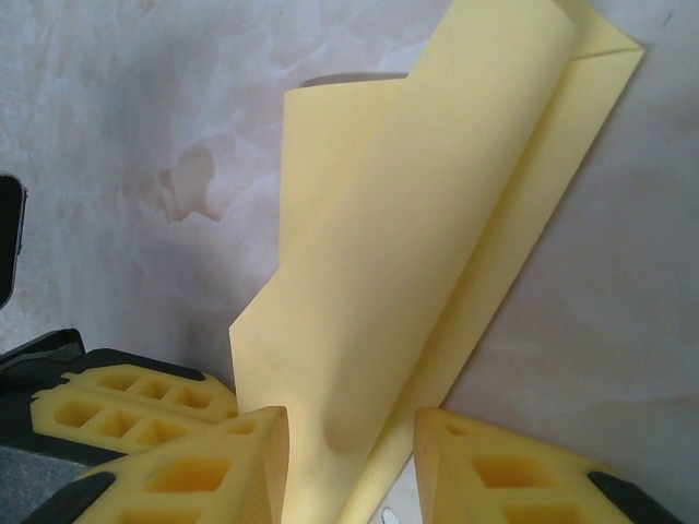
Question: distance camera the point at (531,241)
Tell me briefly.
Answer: The point at (531,241) appears at a camera distance of 7.9 cm.

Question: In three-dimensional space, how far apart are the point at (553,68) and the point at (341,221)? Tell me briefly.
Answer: The estimated distance from the point at (341,221) to the point at (553,68) is 5.0 cm.

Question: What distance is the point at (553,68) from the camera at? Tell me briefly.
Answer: Along the camera's viewing axis, the point at (553,68) is 7.2 cm out.

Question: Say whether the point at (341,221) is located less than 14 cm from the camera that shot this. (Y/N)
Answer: Y

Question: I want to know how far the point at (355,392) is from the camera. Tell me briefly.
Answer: The point at (355,392) appears at a camera distance of 9.9 cm.

